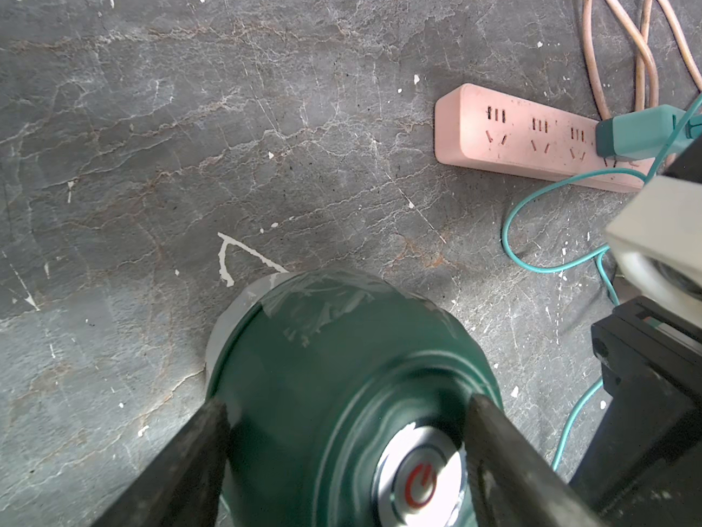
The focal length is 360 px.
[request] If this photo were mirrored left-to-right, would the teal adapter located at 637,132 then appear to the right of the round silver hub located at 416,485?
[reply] no
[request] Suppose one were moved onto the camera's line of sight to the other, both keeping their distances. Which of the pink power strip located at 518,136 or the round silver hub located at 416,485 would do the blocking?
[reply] the round silver hub
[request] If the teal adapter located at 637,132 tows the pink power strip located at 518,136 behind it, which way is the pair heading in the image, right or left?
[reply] right
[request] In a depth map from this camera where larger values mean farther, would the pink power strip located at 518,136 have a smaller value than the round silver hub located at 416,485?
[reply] no
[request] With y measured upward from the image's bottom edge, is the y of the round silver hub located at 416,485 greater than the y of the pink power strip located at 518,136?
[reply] no
